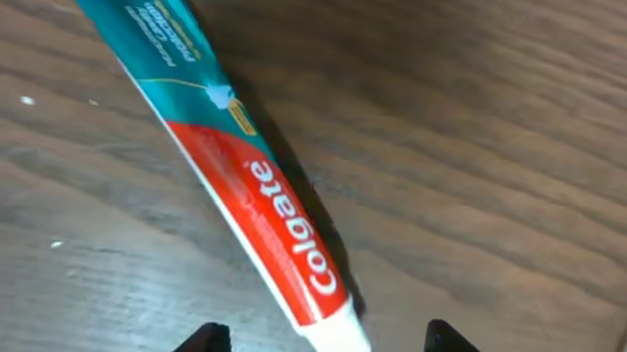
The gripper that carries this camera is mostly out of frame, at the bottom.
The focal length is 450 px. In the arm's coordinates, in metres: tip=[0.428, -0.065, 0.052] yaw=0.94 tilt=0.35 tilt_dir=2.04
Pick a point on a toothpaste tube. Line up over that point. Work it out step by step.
Toothpaste tube: at (243, 185)
Going straight down, the gripper lands at: (291, 282)
Offset right in the image ~ -0.013 m
Offset up in the image ~ 0.029 m
Image right, in the arm's axes = (cos(yaw), sin(yaw)) = (cos(0.94), sin(0.94)) = (0.590, 0.808)
Image up, in the arm's axes = (-sin(yaw), cos(yaw)) = (-0.808, 0.590)
Move = offset right * image right + offset up * image up = -0.013 * (0.590, 0.808) + 0.029 * (-0.808, 0.590) = (-0.031, 0.007) m
Goal = tip + move = (0.428, -0.065) + (-0.031, 0.007) = (0.397, -0.058) m
Distance to move = sqrt((-0.031)**2 + 0.007**2) = 0.032 m
Lined up before moving (within 0.02 m)? 0.032 >= 0.02, so no
